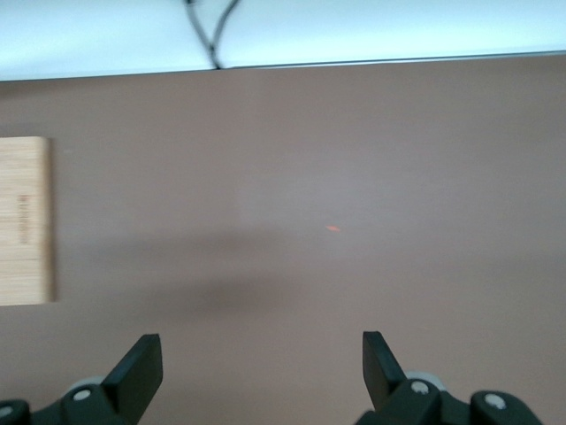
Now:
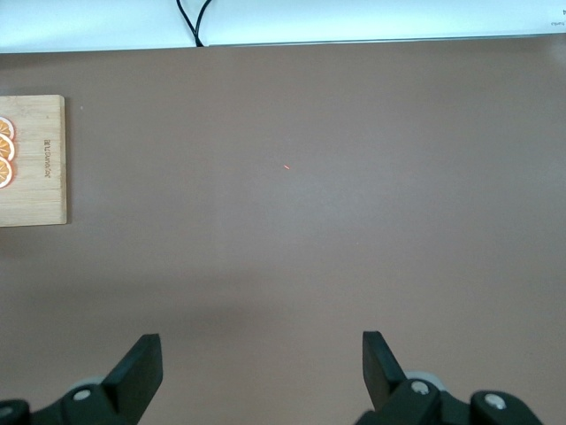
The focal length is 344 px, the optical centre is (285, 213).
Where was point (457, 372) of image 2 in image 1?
out of view
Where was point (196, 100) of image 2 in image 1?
[214, 139]
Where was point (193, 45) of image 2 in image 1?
[207, 67]
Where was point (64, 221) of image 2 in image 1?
[47, 300]
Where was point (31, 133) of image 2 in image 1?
[3, 186]
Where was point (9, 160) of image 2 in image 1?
out of view
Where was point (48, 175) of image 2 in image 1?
[24, 241]
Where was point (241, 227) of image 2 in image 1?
[275, 306]
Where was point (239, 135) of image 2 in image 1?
[270, 185]
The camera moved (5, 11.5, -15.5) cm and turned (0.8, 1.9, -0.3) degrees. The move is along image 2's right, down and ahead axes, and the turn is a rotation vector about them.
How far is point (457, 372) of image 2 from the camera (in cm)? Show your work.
Match in image 1: out of view, so can't triangulate
Depth by eye ~ 64.0 cm
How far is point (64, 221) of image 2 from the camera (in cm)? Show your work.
Match in image 1: (47, 300)
Lens distortion: small
Corrected for the turn = (47, 300) rotated by (-0.8, -1.9, 0.3) degrees = (28, 306)
Parallax in y = 306 - 221 = 85 px
Pixels from centre = 306 - 213 = 93 px
Depth = (focal length * move down - pixels from centre * move ahead) / parallax = (344 * 11.5 - 93 * (-15.5)) / 85 = (3956 - (-1441.5)) / 85 = 5397.5 / 85 = 63.5 cm
